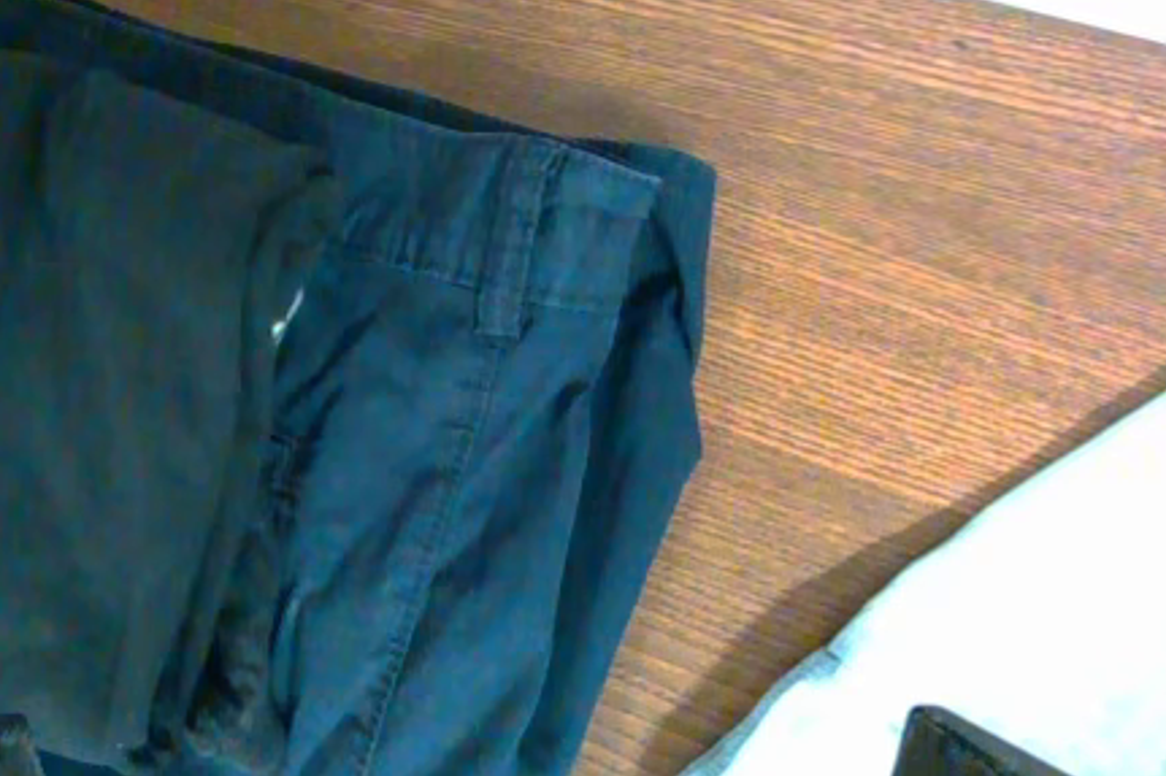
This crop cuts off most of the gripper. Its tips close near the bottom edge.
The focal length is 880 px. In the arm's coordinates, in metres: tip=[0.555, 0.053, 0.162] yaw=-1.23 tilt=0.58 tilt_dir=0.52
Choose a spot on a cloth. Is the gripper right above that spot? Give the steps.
Cloth: at (1113, 623)
Spot straight below the gripper: (531, 641)
Offset right in the image: about 0.156 m
Offset up in the image: about 0.004 m
Image right, in the arm's axes = (cos(yaw), sin(yaw)) = (cos(-1.23), sin(-1.23)) = (0.334, -0.942)
Image up, in the arm's axes = (-sin(yaw), cos(yaw)) = (0.942, 0.334)
Move = offset right * image right + offset up * image up = 0.156 * (0.334, -0.942) + 0.004 * (0.942, 0.334) = (0.056, -0.146) m
Target = tip + move = (0.555, 0.053) + (0.056, -0.146) = (0.611, -0.093) m
Length of the move = sqrt(0.056^2 + (-0.146)^2) = 0.156 m
Lined up (within 0.02 m)? 0.156 >= 0.02, so no
